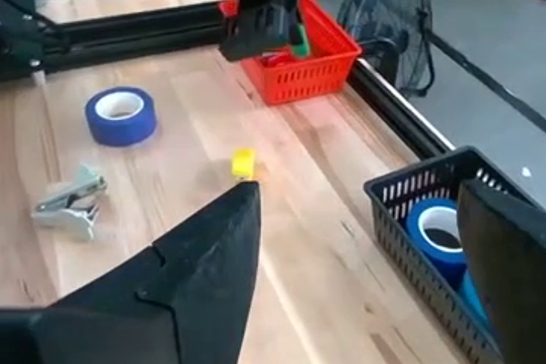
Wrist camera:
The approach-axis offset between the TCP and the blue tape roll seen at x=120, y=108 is 0.346 meters.
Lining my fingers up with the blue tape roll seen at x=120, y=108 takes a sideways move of 0.203 meters left.
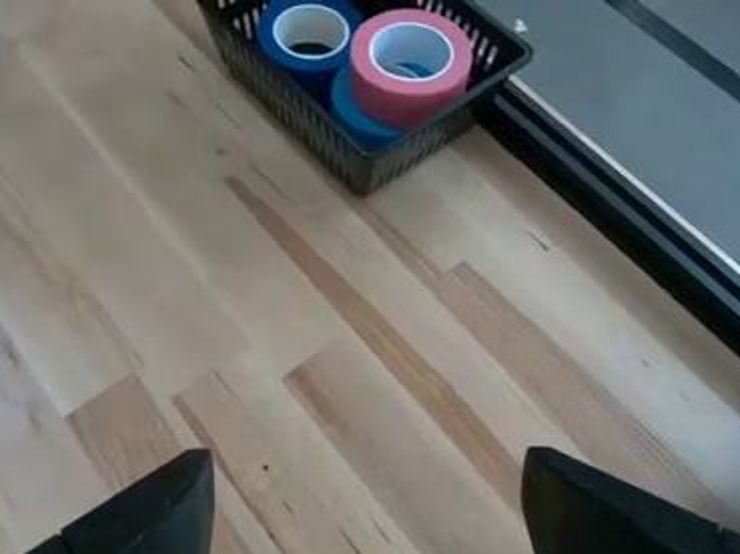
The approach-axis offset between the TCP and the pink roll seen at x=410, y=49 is 0.273 meters.
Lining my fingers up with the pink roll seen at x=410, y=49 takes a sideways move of 0.037 meters right.
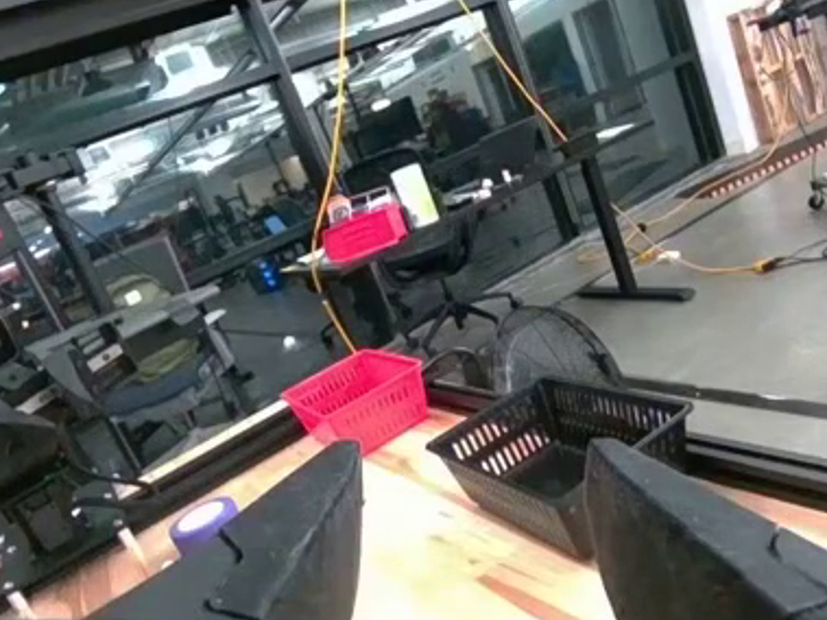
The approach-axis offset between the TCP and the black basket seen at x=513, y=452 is 0.371 meters.
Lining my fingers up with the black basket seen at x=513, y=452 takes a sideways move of 0.062 meters right.
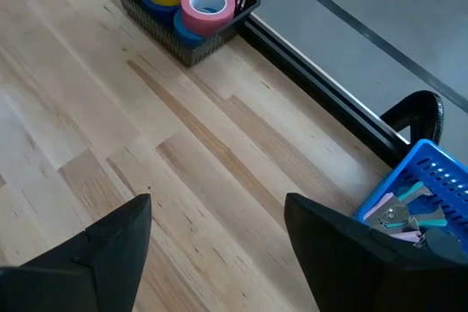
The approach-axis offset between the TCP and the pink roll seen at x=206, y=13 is 0.248 meters.
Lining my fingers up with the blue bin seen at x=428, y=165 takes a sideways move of 0.211 meters right.
